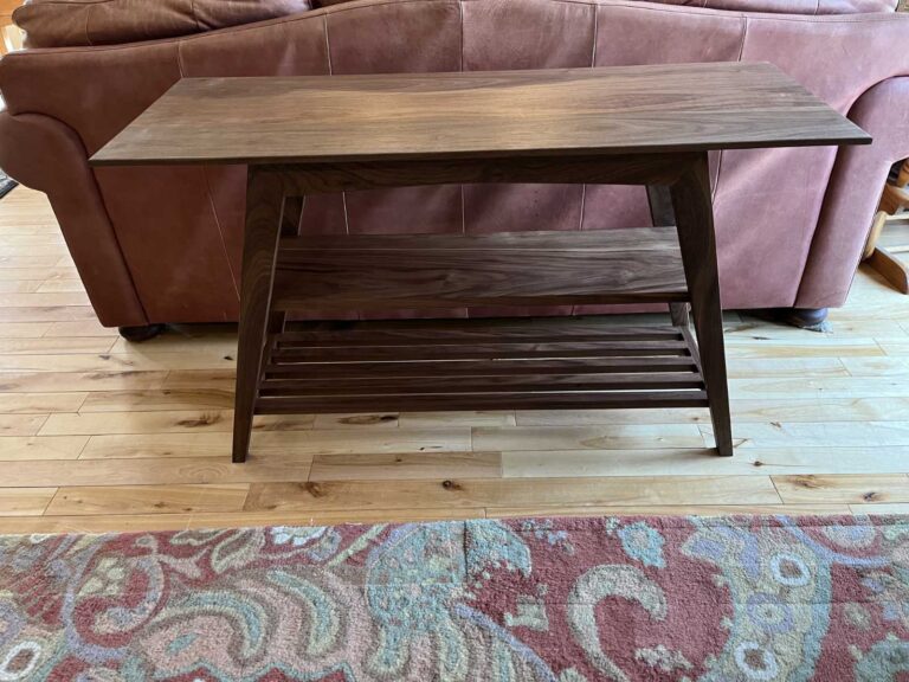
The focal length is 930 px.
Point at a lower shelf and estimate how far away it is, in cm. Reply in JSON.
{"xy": [479, 367], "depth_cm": 185.1}
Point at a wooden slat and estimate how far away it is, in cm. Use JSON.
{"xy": [487, 401], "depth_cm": 179.5}
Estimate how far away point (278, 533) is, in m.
1.65
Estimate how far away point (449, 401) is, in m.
1.80
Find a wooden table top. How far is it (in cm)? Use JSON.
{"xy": [482, 116], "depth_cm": 147.7}
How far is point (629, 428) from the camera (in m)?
1.87
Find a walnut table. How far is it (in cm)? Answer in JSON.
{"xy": [482, 265], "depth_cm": 172.3}
